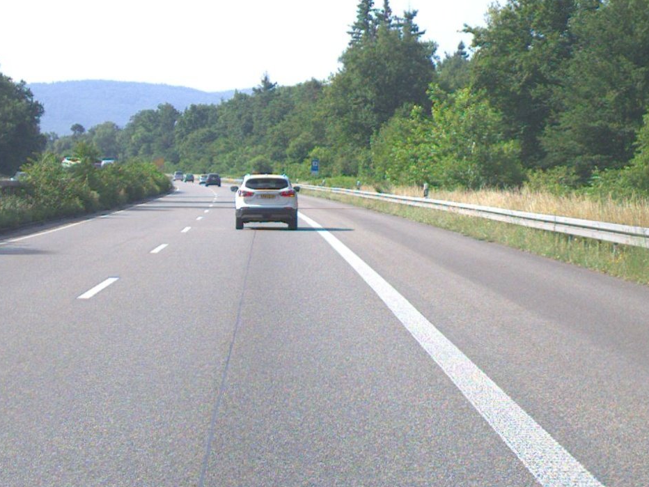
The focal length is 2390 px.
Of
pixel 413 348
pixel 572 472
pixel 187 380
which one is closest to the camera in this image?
pixel 572 472

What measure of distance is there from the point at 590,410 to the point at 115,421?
3.07 meters

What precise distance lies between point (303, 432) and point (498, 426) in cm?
124

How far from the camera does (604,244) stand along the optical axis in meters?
43.3

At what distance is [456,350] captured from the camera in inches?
789

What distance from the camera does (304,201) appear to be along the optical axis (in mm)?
66808

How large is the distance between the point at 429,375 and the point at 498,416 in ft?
9.32

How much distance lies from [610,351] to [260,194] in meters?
47.0

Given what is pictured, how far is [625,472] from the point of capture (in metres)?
12.2

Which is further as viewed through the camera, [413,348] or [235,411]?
[413,348]

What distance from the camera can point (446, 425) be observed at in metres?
14.3

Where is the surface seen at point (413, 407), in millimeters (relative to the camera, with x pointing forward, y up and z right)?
(15454, -1050, 579)

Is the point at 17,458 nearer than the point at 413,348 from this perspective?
Yes

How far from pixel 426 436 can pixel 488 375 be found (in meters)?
4.25

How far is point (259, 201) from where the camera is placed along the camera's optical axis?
66805mm

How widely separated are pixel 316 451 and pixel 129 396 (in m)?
3.34

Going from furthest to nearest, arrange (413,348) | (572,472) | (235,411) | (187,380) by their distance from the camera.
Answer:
(413,348)
(187,380)
(235,411)
(572,472)

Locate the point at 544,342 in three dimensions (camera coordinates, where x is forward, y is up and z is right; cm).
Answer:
(2129, -87, 196)

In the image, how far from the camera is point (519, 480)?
11960 mm

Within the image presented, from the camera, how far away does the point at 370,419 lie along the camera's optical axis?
14601mm

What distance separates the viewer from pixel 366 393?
16312 mm

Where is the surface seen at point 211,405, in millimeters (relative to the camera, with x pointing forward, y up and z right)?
(15432, -1038, -732)
